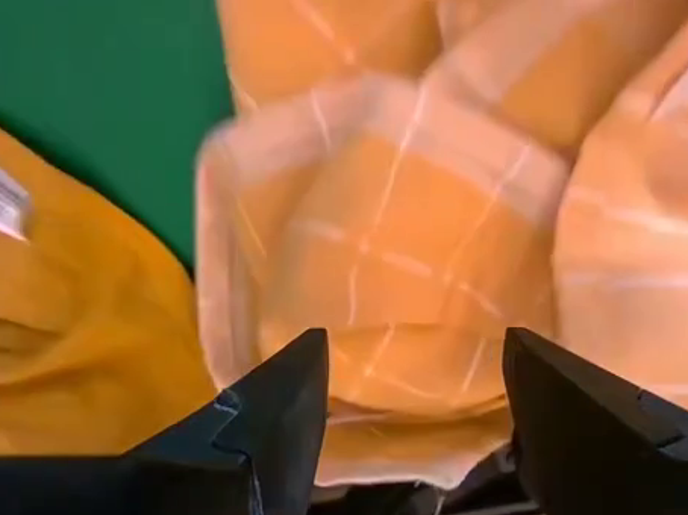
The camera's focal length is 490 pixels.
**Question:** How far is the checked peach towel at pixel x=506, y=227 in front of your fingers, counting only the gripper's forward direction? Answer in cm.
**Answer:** The checked peach towel at pixel x=506, y=227 is 5.7 centimeters ahead.

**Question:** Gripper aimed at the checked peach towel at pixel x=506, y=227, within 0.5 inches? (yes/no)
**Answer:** no

